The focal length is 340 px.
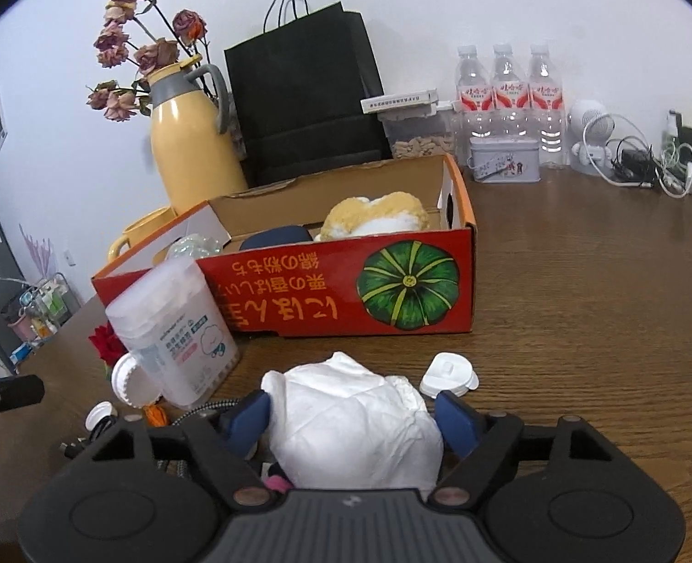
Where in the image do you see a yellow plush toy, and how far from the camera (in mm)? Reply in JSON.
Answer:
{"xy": [375, 213], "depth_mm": 269}

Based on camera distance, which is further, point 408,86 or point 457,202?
point 408,86

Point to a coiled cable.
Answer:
[208,406]

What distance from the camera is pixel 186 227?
1.319ft

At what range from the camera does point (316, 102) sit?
515 mm

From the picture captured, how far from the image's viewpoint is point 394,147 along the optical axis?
505 mm

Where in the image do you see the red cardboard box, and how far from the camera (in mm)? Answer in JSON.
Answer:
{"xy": [306, 283], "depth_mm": 207}

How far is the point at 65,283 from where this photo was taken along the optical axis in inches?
54.87

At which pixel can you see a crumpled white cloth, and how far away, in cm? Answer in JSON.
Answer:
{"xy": [356, 420], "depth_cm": 11.4}

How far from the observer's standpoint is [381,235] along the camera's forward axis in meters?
0.18

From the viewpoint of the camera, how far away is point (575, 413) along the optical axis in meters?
0.13

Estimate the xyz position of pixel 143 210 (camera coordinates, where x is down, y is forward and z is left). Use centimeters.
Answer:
(-24.2, 94.2, 64.8)

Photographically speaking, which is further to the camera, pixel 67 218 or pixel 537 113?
pixel 67 218

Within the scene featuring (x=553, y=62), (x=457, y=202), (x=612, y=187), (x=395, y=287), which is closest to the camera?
(x=395, y=287)

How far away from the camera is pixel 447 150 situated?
0.47 meters

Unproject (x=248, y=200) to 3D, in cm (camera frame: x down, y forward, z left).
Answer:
(-11.1, 44.0, 13.1)

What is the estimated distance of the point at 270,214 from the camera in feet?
1.46

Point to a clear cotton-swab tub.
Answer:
(178,333)

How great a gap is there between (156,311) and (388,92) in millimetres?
575

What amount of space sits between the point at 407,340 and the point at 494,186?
350 millimetres

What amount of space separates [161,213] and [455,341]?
486mm

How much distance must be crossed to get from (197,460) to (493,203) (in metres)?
0.42
